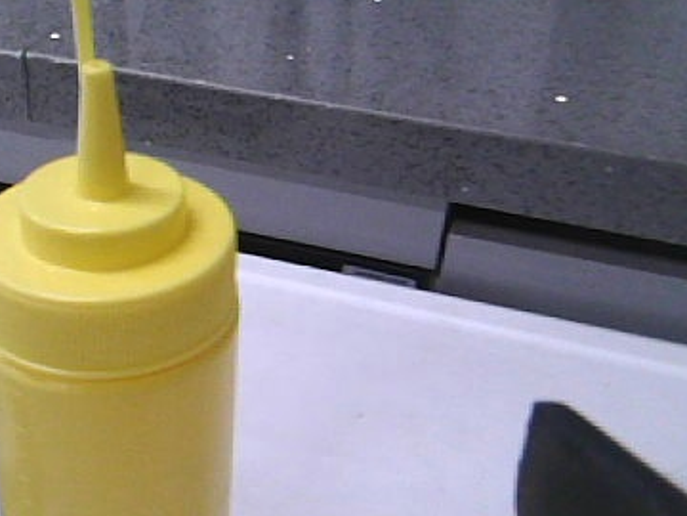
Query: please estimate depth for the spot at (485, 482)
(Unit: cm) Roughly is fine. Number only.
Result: 38
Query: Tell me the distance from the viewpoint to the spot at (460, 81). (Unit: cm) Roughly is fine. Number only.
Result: 47
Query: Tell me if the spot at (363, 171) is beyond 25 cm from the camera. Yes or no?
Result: Yes
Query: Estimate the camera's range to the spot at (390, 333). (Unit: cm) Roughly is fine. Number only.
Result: 46
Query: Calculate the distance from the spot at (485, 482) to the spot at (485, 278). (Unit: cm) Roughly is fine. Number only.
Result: 13
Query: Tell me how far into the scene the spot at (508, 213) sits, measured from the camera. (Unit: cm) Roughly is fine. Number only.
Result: 47
